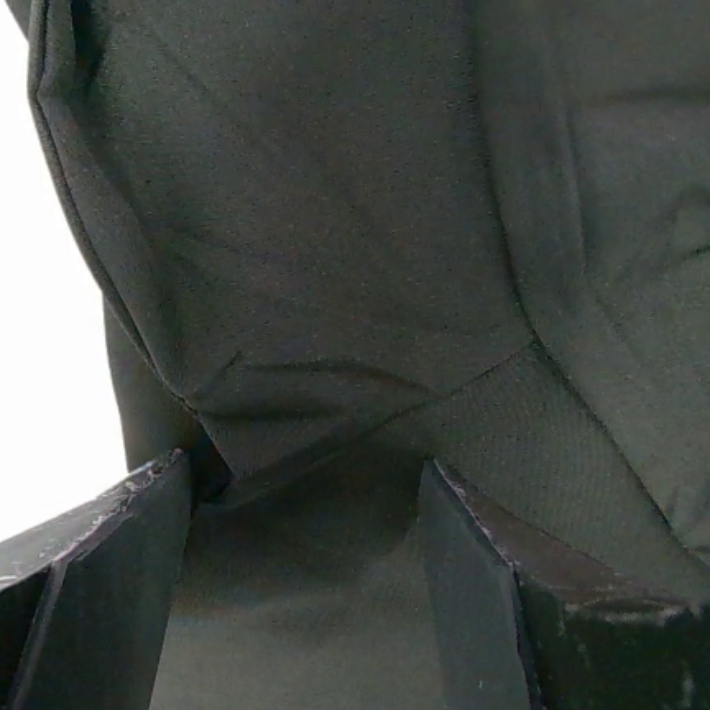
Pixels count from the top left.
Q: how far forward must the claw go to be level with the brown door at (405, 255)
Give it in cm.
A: not in this picture
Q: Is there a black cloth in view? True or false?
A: true
